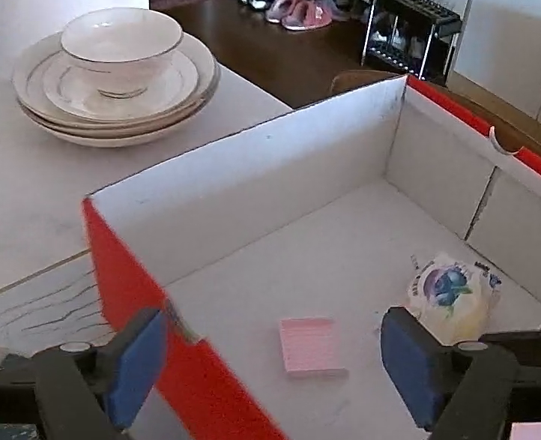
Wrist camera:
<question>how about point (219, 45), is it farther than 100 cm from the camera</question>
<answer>yes</answer>
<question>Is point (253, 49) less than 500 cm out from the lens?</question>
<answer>yes</answer>
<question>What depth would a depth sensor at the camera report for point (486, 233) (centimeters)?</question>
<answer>42.7</answer>
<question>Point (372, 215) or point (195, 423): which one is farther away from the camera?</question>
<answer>point (372, 215)</answer>
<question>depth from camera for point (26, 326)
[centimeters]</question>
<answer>35.7</answer>
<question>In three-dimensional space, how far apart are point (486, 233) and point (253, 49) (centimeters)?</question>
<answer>201.9</answer>
